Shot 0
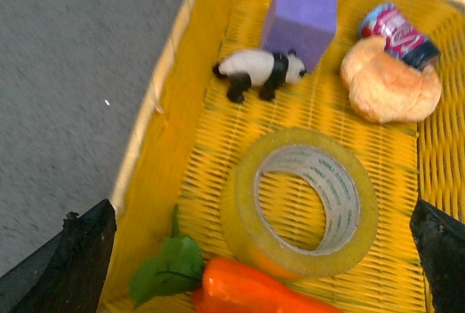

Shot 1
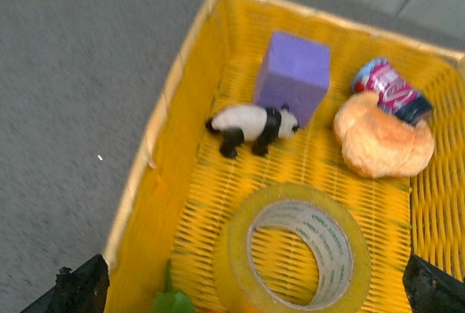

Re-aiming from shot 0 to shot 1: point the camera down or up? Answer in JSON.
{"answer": "up"}
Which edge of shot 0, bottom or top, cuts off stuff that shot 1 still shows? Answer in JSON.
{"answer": "top"}
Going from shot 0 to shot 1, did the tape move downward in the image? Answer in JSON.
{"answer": "yes"}
